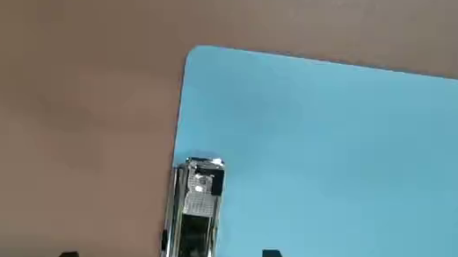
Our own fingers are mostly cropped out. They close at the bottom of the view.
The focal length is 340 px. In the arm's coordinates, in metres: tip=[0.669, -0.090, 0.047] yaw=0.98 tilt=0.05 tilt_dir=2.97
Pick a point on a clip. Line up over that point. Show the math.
Clip: pixel (194, 243)
Where the gripper would land: (178, 229)
Error right in the picture ≈ 0.008 m
Error up in the picture ≈ -0.009 m
Picture right, in the arm's axes = (cos(yaw), sin(yaw)) = (cos(0.98), sin(0.98)) = (0.557, 0.830)
Picture up, in the arm's axes = (-sin(yaw), cos(yaw)) = (-0.830, 0.557)
Move = error right × picture right + error up × picture up = 0.008 × (0.557, 0.830) + (-0.009) × (-0.830, 0.557) = (0.012, 0.002) m
Goal = tip + move = (0.669, -0.090) + (0.012, 0.002) = (0.681, -0.088) m
Distance to move = √(0.012² + 0.002²) = 0.012 m
Lined up before the move (within 0.02 m)? 0.012 < 0.02, so yes
